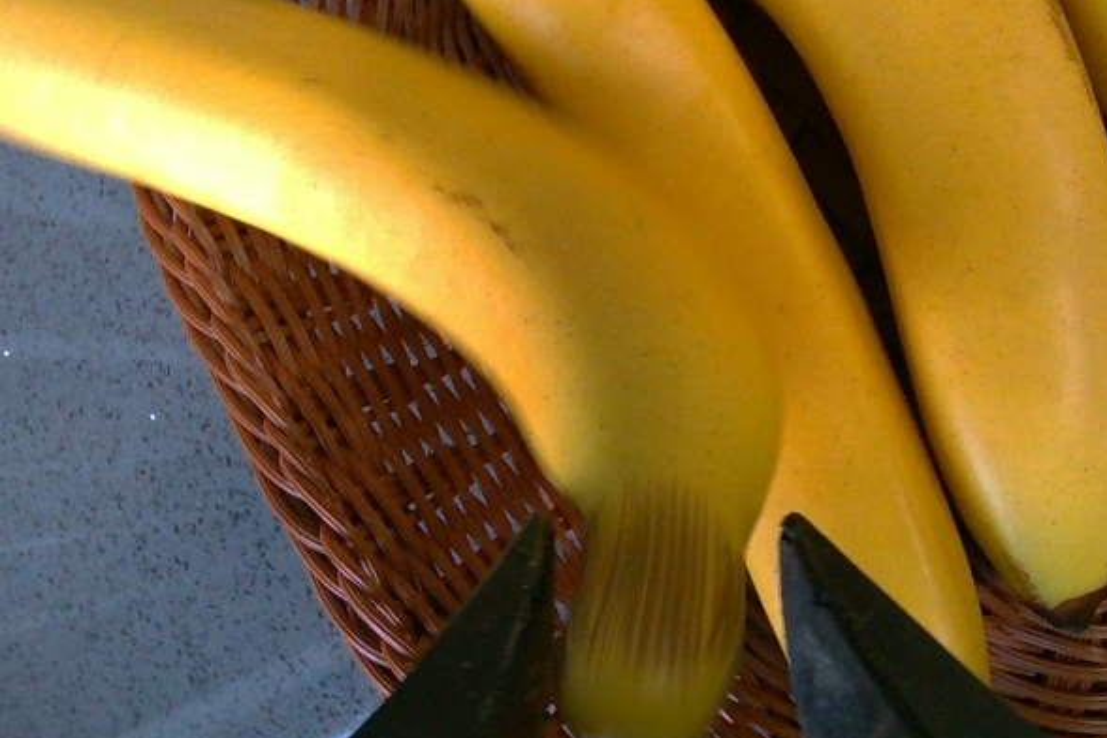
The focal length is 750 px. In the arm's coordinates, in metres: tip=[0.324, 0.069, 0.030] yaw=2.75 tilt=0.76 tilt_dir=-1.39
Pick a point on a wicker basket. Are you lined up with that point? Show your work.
Wicker basket: at (400, 477)
Spot straight below the gripper: (661, 535)
Error right in the image: about -0.073 m
Error up in the image: about 0.004 m
Image right, in the arm's axes = (cos(yaw), sin(yaw)) = (cos(2.75), sin(2.75)) = (-0.924, 0.382)
Image up, in the arm's axes = (-sin(yaw), cos(yaw)) = (-0.382, -0.924)
Move = error right * image right + error up * image up = -0.073 * (-0.924, 0.382) + 0.004 * (-0.382, -0.924) = (0.066, -0.032) m
New position = tip + move = (0.324, 0.069) + (0.066, -0.032) = (0.390, 0.037) m
Distance to move = sqrt(0.066^2 + (-0.032)^2) = 0.073 m
Lined up (within 0.02 m)? 0.073 >= 0.02, so no
